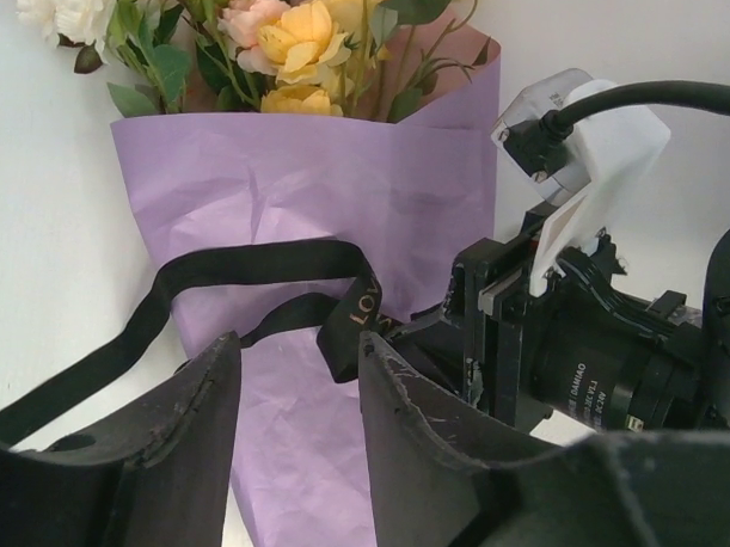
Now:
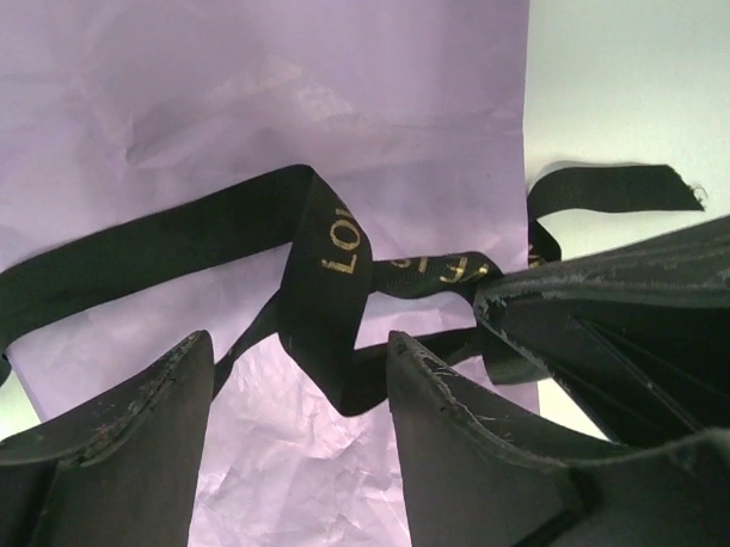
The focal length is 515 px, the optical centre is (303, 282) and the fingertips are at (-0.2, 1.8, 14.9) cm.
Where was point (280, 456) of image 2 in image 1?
[330, 393]
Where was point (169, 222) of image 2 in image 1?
[281, 250]
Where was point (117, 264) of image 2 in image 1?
[247, 260]
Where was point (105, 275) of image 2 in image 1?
[240, 270]
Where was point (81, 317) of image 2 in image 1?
[222, 288]
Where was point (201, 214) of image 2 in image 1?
[301, 250]
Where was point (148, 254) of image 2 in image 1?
[265, 266]
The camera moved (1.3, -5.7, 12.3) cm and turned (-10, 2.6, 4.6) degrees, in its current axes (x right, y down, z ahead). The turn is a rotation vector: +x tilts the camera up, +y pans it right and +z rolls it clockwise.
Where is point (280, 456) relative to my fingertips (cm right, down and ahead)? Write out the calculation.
In image 1: (330, 393)
Lens distortion: small
Without the rotation = (330, 393) rotated by (10, -2.6, -4.6) degrees = (311, 300)
Parallax in y = 300 - 456 = -156 px
Pixels from centre = 300 - 282 = 18 px
Depth = (focal length * move down - pixels from centre * move ahead) / parallax = (515 * (-5.7) - 18 * 12.3) / (-156) = (-2935.5 - 221.4) / (-156) = -3156.9 / (-156) = 20.2 cm
Right of the camera = (x - centre x) * depth / focal length = (280 - 303) * 20.2 / 515 = -0.9 cm
Down from the camera = (y - centre y) * depth / focal length = (456 - 282) * 20.2 / 515 = 6.8 cm
From the fingertips = (right, down, depth) - fingertips = (-0.9, 6.8, 20.2) - (-0.2, 1.8, 14.9) = (-0.7, 5.0, 5.3) cm
Would closing now pinch that exact spot? no
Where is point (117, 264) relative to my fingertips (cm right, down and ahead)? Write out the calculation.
In image 1: (247, 260)
Lens distortion: small
Without the rotation = (247, 260) rotated by (10, -2.6, -4.6) degrees = (216, 174)
Parallax in x = 216 - 117 = 99 px
Pixels from centre = 216 - 303 = -87 px
Depth = (focal length * move right - pixels from centre * move ahead) / parallax = (515 * 1.3 - (-87) * 12.3) / 99 = (669.5 - (-1070.1)) / 99 = 1739.6 / 99 = 17.6 cm
Right of the camera = (x - centre x) * depth / focal length = (117 - 303) * 17.6 / 515 = -6.4 cm
Down from the camera = (y - centre y) * depth / focal length = (264 - 282) * 17.6 / 515 = -0.6 cm
From the fingertips = (right, down, depth) - fingertips = (-6.4, -0.6, 17.6) - (-0.2, 1.8, 14.9) = (-6.2, -2.4, 2.7) cm
Would closing now pinch that exact spot? no
